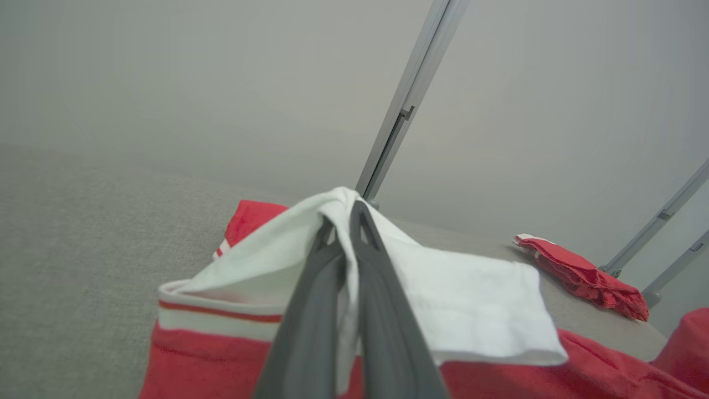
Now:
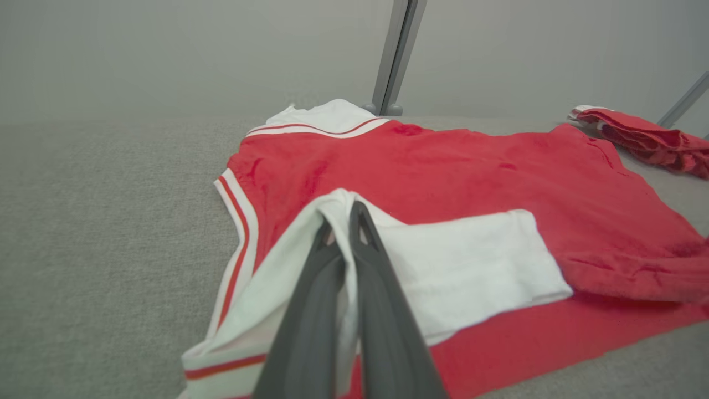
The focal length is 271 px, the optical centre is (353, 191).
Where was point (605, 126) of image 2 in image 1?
[540, 256]
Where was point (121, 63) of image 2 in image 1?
[148, 118]
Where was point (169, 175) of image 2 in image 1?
[158, 224]
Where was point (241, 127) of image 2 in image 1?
[230, 195]
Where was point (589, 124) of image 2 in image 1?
[530, 252]
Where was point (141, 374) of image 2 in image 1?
[84, 377]
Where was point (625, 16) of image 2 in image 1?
[572, 165]
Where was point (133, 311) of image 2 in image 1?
[94, 326]
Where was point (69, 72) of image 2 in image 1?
[100, 114]
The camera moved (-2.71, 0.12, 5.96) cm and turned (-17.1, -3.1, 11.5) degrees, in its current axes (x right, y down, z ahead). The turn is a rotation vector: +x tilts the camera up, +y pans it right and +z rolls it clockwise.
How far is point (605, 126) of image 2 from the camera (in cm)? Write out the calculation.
In image 1: (540, 256)
Lens distortion: too large to triangulate
Depth ~ 39.4 cm
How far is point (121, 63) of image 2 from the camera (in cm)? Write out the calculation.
In image 1: (148, 118)
Lens distortion: too large to triangulate
Depth ~ 46.8 cm
